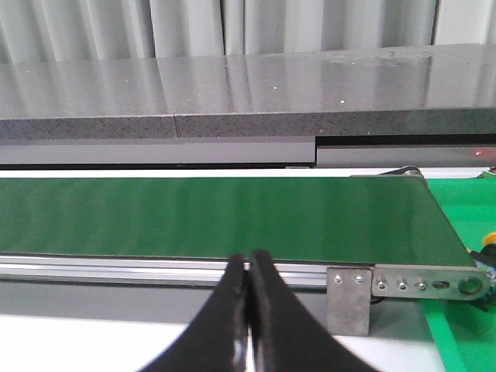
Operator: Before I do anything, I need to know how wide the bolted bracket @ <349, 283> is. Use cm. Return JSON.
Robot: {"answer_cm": 3.3}
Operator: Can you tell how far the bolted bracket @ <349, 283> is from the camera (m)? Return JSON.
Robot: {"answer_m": 0.297}
